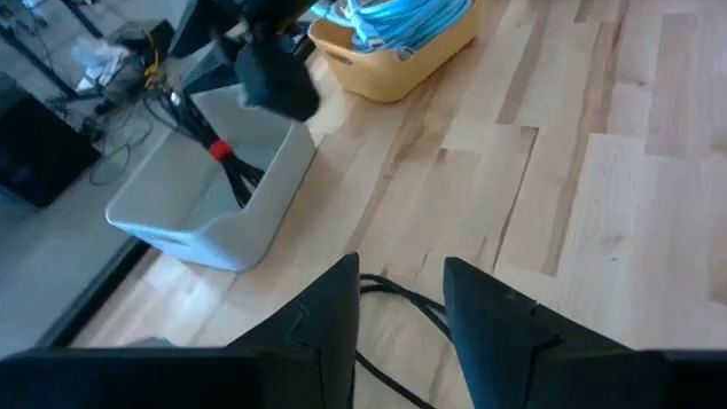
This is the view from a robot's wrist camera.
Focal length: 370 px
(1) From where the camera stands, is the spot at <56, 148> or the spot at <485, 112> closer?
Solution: spot at <485, 112>
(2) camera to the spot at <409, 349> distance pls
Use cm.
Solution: 27.1
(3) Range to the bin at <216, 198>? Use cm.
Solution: 43.2
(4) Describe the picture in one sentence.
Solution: A gripper's black fingers are over a wooden tabletop with a black cable between them, while another black gripper is near a white bin and a yellow-orange bin holds blue cables.
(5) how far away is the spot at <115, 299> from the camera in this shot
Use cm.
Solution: 39.3
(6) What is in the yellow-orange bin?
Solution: Light blue cables are in the yellow-orange bin.
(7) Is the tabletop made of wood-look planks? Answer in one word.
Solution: Yes
